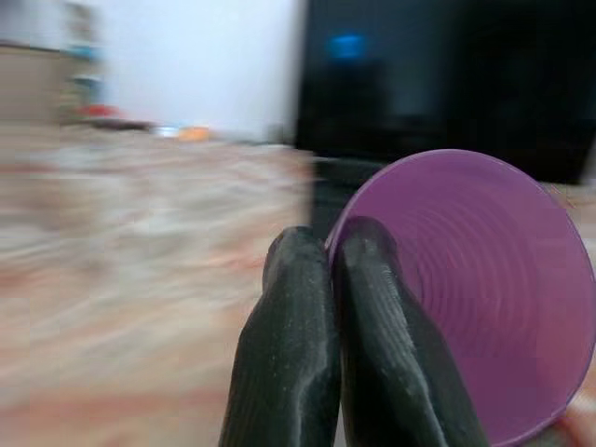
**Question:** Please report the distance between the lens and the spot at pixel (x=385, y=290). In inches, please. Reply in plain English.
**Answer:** I'd say 2.6 inches.

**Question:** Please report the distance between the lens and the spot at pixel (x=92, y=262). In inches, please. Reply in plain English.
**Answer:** I'd say 13.2 inches.

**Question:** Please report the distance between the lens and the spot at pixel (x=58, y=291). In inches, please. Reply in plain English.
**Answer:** I'd say 11.4 inches.

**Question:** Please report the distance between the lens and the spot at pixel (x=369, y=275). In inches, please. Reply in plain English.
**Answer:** I'd say 2.7 inches.

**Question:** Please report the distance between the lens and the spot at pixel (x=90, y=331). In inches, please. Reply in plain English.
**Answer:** I'd say 9.8 inches.

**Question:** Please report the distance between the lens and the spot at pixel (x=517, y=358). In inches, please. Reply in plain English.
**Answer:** I'd say 4.3 inches.

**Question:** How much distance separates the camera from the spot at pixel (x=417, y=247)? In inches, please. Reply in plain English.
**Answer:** About 5.7 inches.

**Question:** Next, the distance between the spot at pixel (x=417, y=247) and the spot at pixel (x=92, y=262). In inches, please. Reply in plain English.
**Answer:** Around 11.8 inches.

